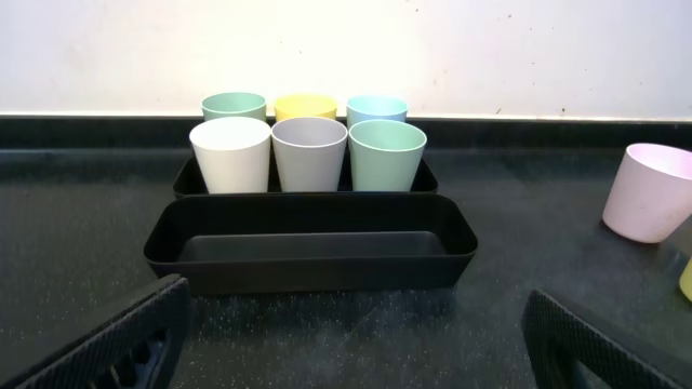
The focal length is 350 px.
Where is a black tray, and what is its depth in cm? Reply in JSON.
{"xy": [249, 243], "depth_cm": 33.1}
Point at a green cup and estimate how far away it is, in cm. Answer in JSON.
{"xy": [395, 163], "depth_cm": 32.1}
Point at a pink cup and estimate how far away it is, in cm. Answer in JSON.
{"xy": [647, 210], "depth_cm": 33.8}
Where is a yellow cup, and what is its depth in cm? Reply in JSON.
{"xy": [294, 106], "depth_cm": 41.7}
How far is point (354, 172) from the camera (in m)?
0.351
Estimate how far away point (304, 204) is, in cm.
32.7
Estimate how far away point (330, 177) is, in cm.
34.9
